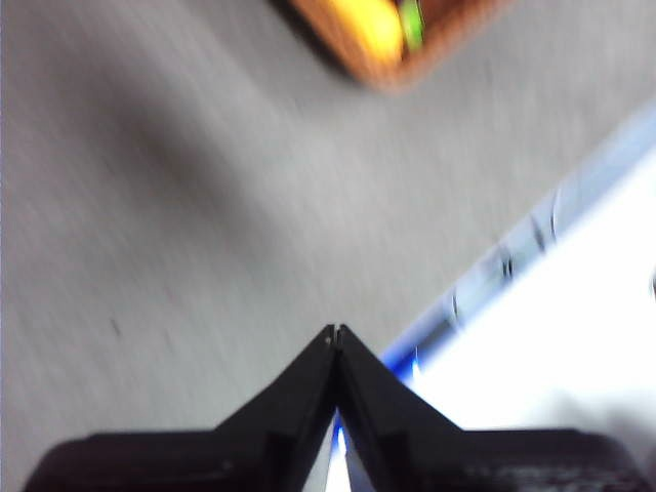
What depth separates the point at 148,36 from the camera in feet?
1.270

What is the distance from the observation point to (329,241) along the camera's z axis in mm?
386

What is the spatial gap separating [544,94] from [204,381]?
40.3 centimetres

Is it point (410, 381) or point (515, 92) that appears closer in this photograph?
point (410, 381)

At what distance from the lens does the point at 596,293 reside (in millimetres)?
423

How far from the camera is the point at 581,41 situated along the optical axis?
47.2 cm

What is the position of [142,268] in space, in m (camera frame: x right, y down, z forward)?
(-0.146, 0.016, 0.354)

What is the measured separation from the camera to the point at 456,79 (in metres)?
0.437

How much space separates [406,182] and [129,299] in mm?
244

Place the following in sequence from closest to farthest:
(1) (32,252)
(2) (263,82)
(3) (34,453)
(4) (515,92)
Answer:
(3) (34,453) → (1) (32,252) → (2) (263,82) → (4) (515,92)

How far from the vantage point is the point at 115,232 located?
0.355 m

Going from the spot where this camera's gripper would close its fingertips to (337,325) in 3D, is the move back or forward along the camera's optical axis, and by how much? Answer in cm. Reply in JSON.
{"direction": "forward", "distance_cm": 24.2}

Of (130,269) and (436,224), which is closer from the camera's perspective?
(130,269)

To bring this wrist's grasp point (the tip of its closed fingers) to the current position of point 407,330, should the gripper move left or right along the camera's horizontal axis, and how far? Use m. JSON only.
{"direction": "right", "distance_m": 0.059}

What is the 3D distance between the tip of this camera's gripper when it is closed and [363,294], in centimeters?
25.2

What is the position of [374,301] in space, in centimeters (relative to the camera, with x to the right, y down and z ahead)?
(3.2, 4.6, 38.4)

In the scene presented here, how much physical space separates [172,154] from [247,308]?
13.7 centimetres

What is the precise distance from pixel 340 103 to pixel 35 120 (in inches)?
9.55

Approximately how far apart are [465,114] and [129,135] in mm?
292

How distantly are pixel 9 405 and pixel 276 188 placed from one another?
24.5 centimetres

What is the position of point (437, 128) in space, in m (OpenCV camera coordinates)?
(0.092, -0.107, 0.424)

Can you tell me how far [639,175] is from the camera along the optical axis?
0.460 meters

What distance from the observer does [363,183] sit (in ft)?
1.315

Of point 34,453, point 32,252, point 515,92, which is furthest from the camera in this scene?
point 515,92

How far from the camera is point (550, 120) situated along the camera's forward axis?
0.449 meters

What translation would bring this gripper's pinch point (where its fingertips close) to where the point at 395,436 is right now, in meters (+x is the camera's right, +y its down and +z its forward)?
(0.009, 0.000, -0.066)

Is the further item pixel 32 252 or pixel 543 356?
pixel 543 356
